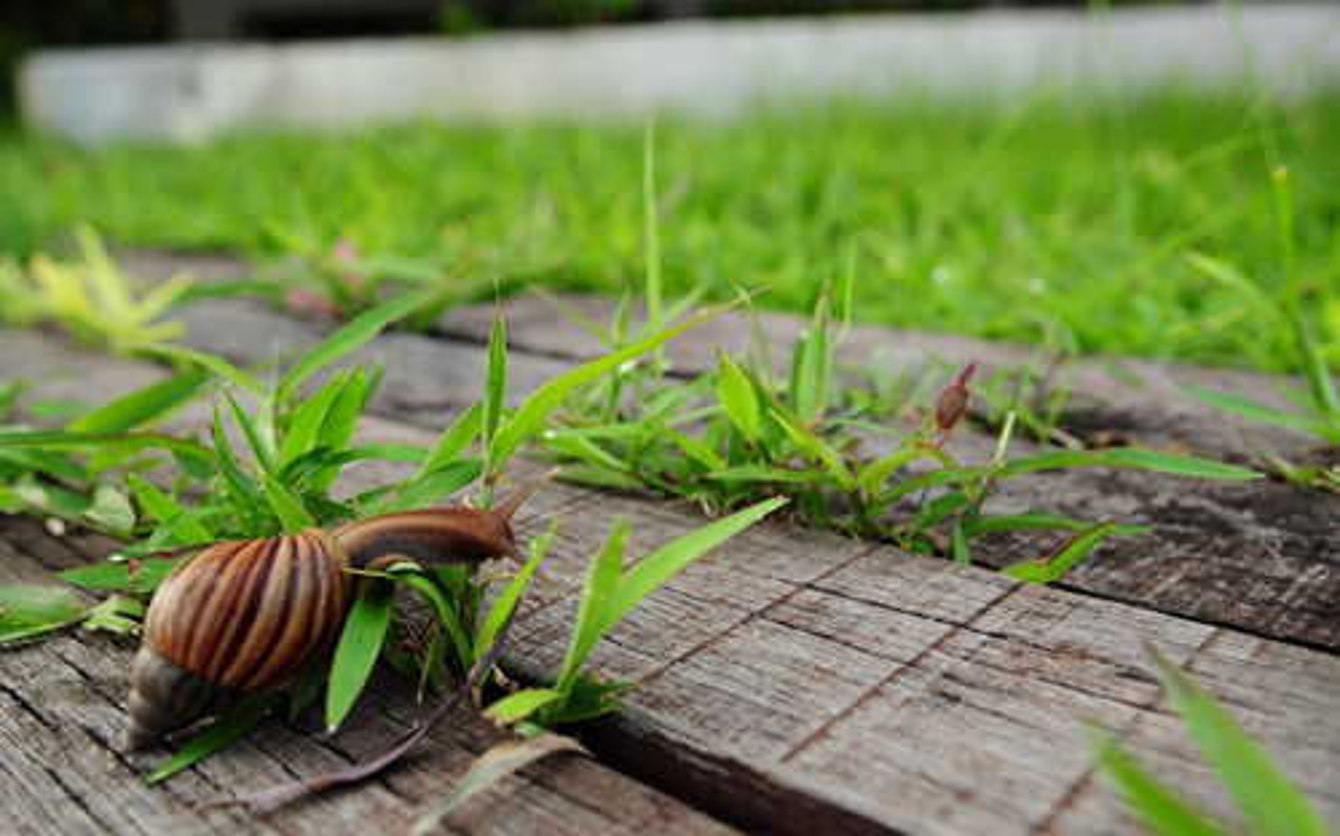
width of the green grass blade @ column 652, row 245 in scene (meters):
0.004
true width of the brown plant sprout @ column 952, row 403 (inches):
0.2
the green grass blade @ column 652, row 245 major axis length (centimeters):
6.2
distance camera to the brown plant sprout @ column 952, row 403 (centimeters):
38.4
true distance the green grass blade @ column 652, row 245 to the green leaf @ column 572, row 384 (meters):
0.098
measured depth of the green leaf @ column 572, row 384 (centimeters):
35.2
